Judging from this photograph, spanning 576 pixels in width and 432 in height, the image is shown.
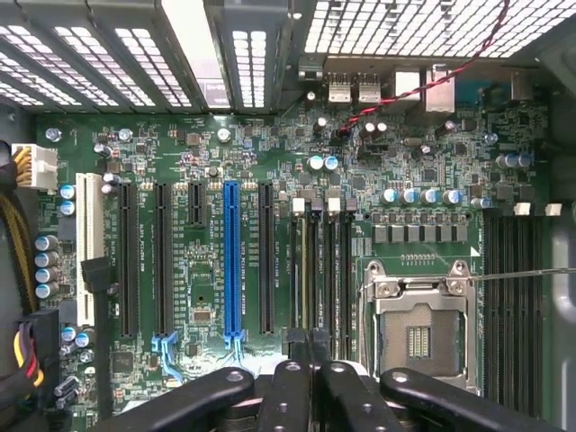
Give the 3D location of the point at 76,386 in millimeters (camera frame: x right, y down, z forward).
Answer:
(-126, 99, 209)

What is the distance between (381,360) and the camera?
21.9 centimetres

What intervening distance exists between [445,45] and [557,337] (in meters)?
0.20

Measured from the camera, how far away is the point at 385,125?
21.1 centimetres

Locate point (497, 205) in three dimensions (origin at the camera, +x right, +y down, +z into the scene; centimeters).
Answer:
(13.6, -1.0, 22.7)

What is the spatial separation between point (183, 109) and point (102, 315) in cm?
12.7

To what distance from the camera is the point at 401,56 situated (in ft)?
0.61

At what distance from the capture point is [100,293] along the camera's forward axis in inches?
7.62

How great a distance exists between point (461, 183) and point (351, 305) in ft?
0.34

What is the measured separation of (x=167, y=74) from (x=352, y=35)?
0.285 ft

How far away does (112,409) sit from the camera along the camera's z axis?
21.0cm

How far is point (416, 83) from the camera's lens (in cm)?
19.6

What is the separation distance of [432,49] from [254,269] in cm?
15.4

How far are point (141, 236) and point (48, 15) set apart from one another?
4.95 inches

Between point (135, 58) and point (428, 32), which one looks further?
point (428, 32)

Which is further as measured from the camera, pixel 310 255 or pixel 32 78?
pixel 310 255

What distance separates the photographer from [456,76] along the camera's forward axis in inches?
8.05

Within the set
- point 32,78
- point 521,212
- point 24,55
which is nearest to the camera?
point 24,55

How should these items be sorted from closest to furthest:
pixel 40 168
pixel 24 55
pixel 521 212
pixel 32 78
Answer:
pixel 24 55 < pixel 32 78 < pixel 40 168 < pixel 521 212

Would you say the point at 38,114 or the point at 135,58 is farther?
the point at 38,114

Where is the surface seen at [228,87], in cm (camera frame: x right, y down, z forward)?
(-2.9, -6.6, 17.6)

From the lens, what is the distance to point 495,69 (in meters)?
0.20

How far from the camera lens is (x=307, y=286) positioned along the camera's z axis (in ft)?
0.71
